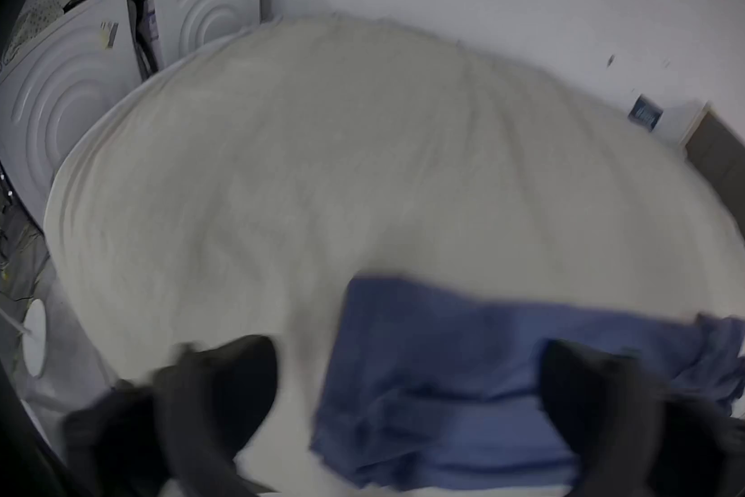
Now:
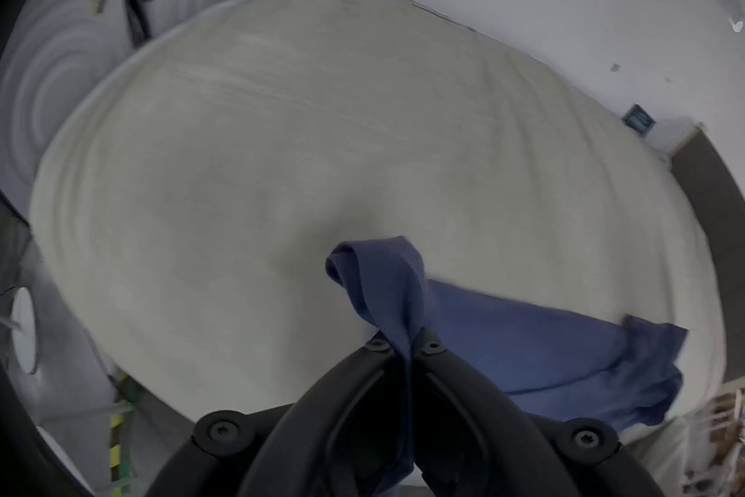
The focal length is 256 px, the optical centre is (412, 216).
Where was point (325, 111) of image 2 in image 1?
[297, 116]
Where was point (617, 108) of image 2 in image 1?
[623, 103]
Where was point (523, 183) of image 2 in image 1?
[507, 166]
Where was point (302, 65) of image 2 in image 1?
[282, 83]
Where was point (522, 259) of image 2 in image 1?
[507, 241]
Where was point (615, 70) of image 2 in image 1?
[611, 63]
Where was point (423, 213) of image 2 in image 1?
[383, 195]
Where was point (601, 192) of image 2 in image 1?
[606, 175]
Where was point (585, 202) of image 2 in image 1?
[587, 184]
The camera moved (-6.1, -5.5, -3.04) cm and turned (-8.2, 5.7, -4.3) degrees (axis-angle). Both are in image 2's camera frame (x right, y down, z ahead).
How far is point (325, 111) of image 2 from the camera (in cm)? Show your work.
In image 1: (297, 116)
Lens distortion: too large to triangulate
Depth: about 29.8 cm
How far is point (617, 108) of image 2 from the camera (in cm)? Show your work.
In image 1: (623, 103)
Lens distortion: too large to triangulate
Depth: about 89.4 cm
